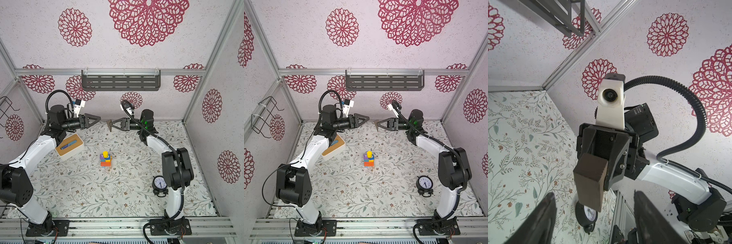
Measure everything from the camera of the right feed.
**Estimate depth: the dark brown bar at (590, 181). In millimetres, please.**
136 millimetres

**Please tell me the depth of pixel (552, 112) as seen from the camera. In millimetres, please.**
695 millimetres

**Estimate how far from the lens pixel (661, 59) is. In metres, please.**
0.684 metres

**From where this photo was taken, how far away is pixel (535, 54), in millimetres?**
527 millimetres

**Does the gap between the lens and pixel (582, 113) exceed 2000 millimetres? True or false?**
false

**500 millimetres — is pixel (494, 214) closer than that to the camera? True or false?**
true

